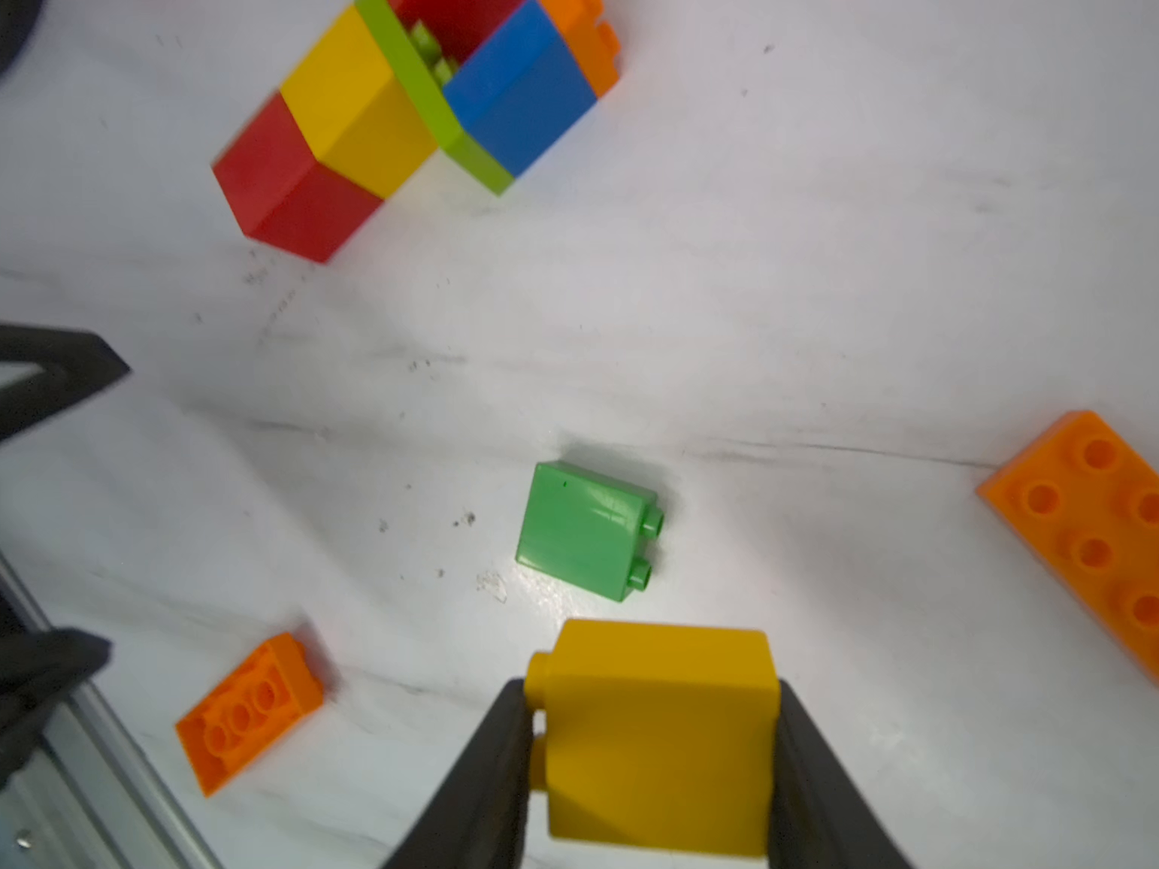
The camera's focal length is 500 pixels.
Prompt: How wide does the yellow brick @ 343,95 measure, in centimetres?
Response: Something like 3.7 centimetres.

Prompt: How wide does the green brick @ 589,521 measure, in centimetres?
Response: Something like 3.9 centimetres.

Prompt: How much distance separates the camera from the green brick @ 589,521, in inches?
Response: The green brick @ 589,521 sits about 6.2 inches away.

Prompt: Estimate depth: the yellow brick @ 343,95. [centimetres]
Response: Close to 16.3 centimetres.

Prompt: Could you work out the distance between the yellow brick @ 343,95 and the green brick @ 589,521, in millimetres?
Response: Around 151 millimetres, point to point.

